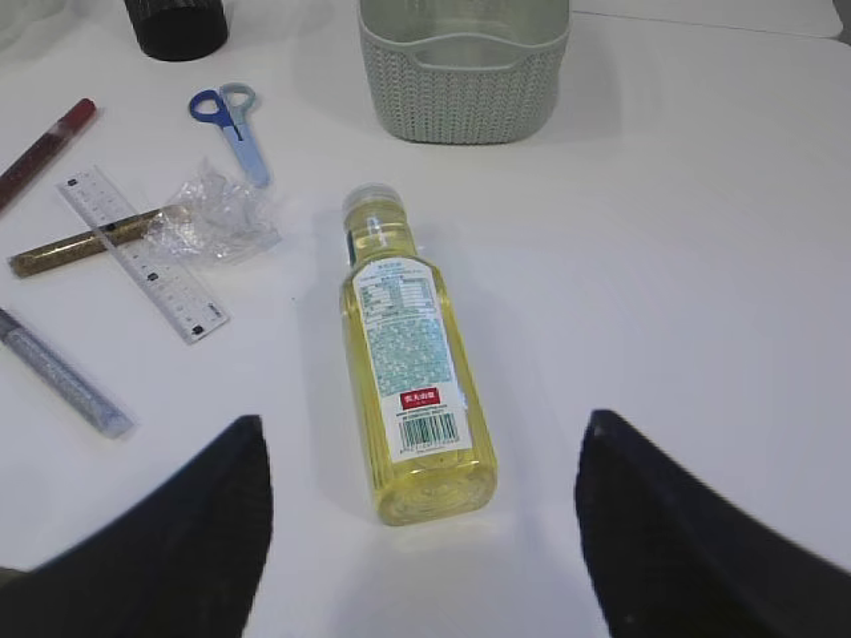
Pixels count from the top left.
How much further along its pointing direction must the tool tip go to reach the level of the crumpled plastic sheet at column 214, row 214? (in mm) 336 millimetres
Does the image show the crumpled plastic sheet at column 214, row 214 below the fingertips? no
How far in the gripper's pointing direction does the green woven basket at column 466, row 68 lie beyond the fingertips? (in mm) 366 millimetres
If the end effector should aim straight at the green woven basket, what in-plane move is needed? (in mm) right 37 millimetres; up 29 millimetres
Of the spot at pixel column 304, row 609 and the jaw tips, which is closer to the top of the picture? the jaw tips
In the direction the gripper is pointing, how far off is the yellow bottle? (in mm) 173 millimetres
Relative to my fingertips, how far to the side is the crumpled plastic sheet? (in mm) left 136 millimetres
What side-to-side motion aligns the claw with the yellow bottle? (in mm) left 5 millimetres
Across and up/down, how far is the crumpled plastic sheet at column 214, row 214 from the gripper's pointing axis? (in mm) left 136 millimetres; down 63 millimetres
